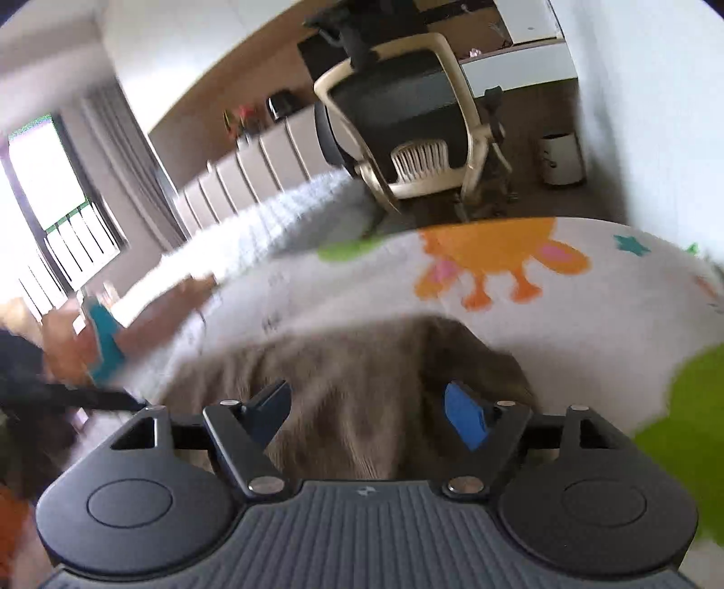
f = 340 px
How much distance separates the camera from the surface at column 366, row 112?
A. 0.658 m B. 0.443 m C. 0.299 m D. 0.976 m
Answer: D
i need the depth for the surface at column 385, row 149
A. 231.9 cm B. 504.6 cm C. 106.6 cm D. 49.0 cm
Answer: C
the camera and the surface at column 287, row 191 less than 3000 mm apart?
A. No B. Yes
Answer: B
